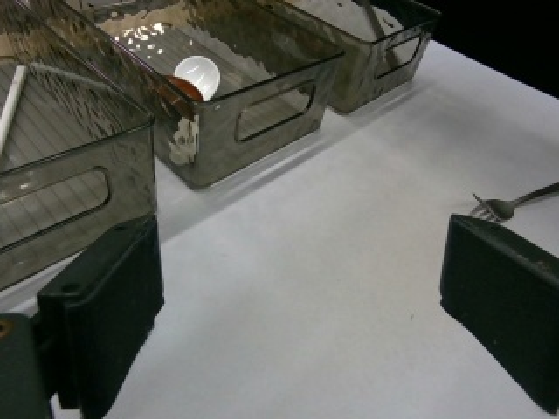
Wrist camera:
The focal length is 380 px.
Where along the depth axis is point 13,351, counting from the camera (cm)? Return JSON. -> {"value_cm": 5.5}
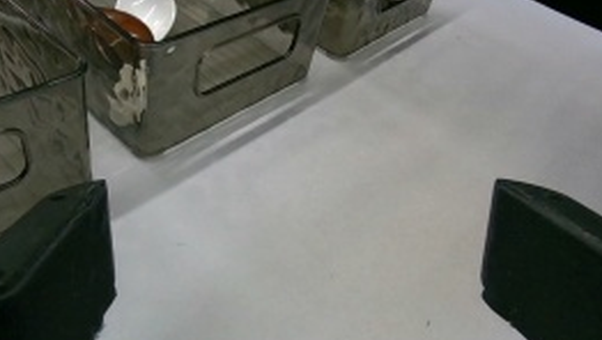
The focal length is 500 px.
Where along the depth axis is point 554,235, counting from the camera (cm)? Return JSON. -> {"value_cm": 8.1}
